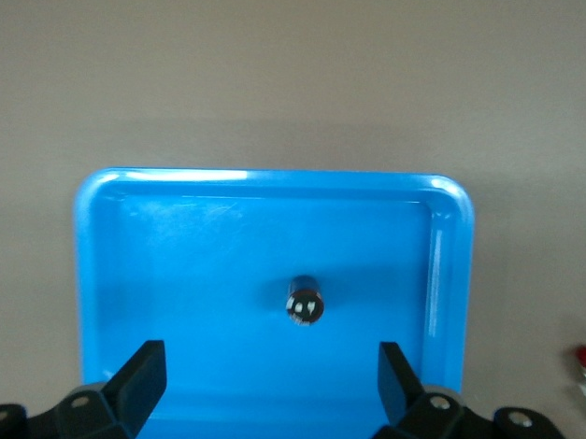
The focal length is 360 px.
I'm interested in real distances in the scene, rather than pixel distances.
[request] How long would a straight line from point (459, 77) to point (415, 293) be?
[reply] 19.8 cm.
[request] Distance of the capacitor at (305, 302) from the lens?
[reply] 28.8 cm.
[request] Compute the depth of point (101, 71) in camera coordinates.
[reply] 31.8 cm.
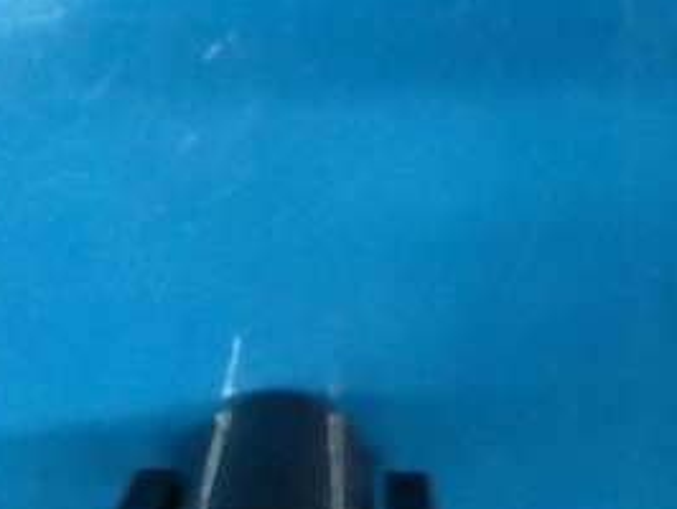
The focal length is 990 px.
[request] How long would a straight line from the capacitor at (271, 474) to the blue tray at (286, 80) be?
[reply] 5.7 cm.
[request] Distance of point (225, 377) from the lens?
[reply] 16.1 cm.
[request] Compute the depth of the blue tray at (286, 80) in camera coordinates.
[reply] 14.7 cm.
